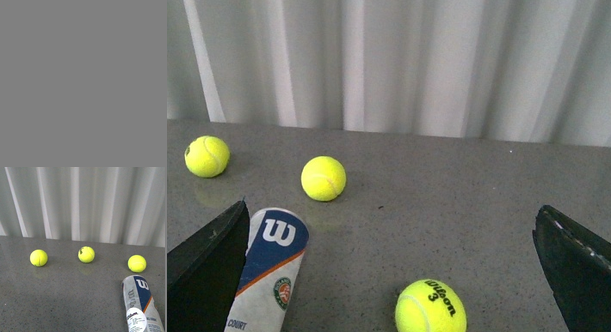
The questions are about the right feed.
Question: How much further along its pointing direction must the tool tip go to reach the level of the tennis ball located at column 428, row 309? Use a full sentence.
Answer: The approach-axis offset between the TCP and the tennis ball located at column 428, row 309 is 0.115 m.

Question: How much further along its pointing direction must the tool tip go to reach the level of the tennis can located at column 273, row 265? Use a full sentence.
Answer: The approach-axis offset between the TCP and the tennis can located at column 273, row 265 is 0.160 m.

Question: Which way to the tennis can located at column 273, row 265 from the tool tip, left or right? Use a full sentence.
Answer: The tennis can located at column 273, row 265 is positioned to the gripper's left.

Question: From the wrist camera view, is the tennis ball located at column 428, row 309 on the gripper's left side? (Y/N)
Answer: N

